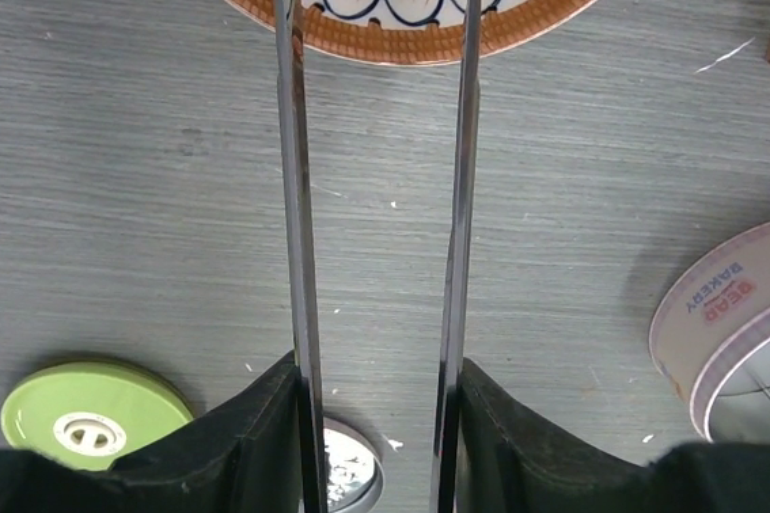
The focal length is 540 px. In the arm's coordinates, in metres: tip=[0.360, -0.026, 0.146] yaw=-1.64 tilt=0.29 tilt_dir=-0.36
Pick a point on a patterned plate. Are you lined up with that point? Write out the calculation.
Patterned plate: at (401, 19)
Where the gripper would land: (357, 182)
Error right in the image: about 0.016 m
Error up in the image: about 0.074 m
Image right, in the arm's axes = (cos(yaw), sin(yaw)) = (cos(-1.64), sin(-1.64)) = (-0.069, -0.998)
Image up, in the arm's axes = (-sin(yaw), cos(yaw)) = (0.998, -0.069)
Move = error right * image right + error up * image up = 0.016 * (-0.069, -0.998) + 0.074 * (0.998, -0.069) = (0.073, -0.021) m
Goal = tip + move = (0.360, -0.026) + (0.073, -0.021) = (0.433, -0.047) m
Distance to move = sqrt(0.073^2 + (-0.021)^2) = 0.076 m
Lined up (within 0.02 m)? 0.076 >= 0.02, so no
